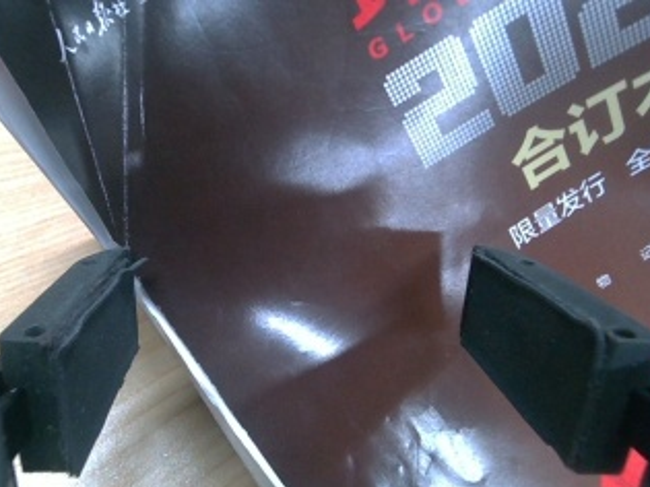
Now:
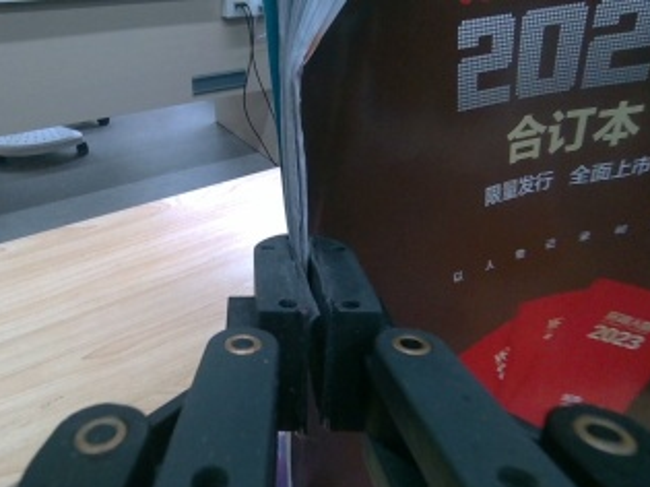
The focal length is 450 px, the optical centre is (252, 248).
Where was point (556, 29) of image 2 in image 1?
moved
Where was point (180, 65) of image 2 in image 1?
out of view
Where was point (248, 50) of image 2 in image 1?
out of view
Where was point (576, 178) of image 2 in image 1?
moved
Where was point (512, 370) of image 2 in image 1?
out of view
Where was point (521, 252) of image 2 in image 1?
moved
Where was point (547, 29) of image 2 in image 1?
moved
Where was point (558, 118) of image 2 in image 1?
moved
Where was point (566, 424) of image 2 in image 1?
on the gripper
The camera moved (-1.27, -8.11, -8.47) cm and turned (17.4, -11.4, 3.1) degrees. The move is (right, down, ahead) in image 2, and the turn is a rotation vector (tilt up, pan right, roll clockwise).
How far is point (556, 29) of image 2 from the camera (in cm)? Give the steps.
In image 1: it moved, so can't triangulate
Estimated depth ≈ 10.7 cm
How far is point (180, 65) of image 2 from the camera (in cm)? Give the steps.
In image 1: out of view, so can't triangulate
Estimated depth ≈ 150.7 cm
